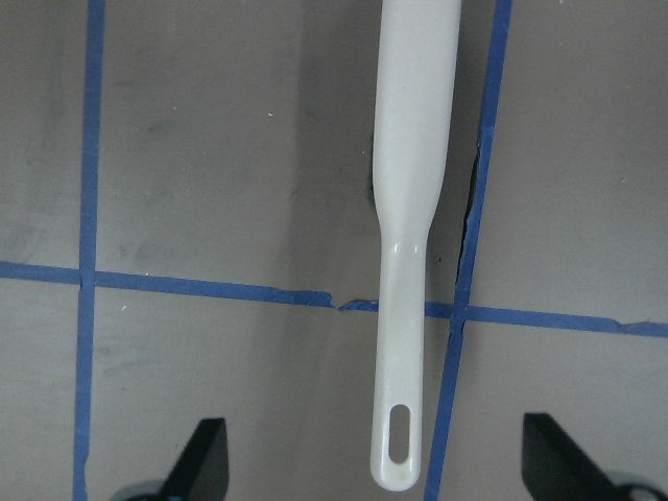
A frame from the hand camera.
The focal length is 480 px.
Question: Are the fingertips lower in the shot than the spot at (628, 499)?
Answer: No.

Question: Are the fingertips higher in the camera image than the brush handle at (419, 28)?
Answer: No.

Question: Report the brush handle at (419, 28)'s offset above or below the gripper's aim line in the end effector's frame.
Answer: 6.2 in up.

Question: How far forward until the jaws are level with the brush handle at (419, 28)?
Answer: 3.5 in.

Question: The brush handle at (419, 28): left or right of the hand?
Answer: Right.

